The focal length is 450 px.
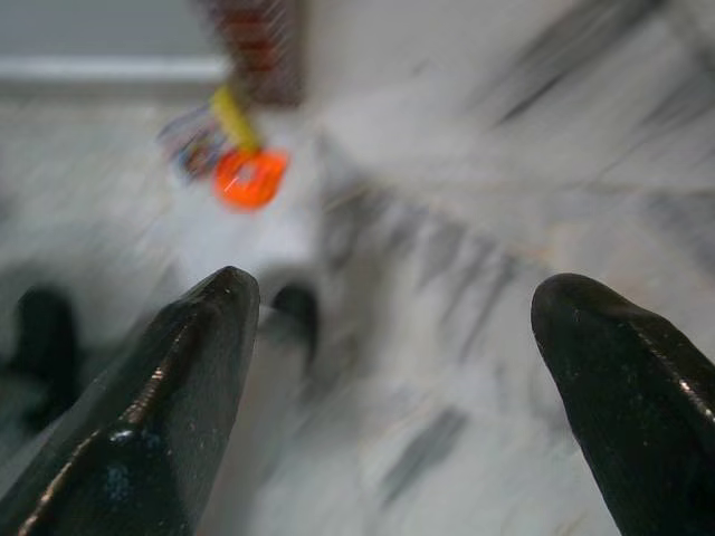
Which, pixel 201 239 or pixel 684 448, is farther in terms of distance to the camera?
pixel 201 239

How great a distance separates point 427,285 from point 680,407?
0.595m

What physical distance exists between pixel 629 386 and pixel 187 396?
0.217 feet

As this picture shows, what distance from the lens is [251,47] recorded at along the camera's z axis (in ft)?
1.467

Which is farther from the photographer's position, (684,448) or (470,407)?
(470,407)

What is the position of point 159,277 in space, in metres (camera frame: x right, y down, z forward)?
(-0.277, 0.020, 0.636)

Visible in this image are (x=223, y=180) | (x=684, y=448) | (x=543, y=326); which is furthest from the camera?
(x=223, y=180)

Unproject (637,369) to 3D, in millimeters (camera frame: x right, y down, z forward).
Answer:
(42, 16, 67)

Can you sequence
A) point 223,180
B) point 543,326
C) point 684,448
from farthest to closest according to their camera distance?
point 223,180, point 543,326, point 684,448

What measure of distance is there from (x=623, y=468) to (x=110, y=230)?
68.5cm

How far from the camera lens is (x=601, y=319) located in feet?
0.249

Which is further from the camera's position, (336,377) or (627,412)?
(336,377)

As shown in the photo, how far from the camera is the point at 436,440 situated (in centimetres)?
65.3

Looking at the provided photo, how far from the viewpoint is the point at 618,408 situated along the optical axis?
7.2 centimetres

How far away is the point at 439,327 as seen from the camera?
65.2cm

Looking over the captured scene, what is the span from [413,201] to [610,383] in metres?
0.590

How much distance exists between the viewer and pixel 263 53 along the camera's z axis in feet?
1.517

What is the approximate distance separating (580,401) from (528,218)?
0.622 meters

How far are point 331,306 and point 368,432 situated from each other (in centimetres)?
19.0

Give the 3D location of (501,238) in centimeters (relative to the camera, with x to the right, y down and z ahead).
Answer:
(21.3, -3.7, 65.7)

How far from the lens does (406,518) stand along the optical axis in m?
0.655

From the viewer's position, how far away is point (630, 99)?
0.785 meters

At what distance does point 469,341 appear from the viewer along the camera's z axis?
65.4 cm
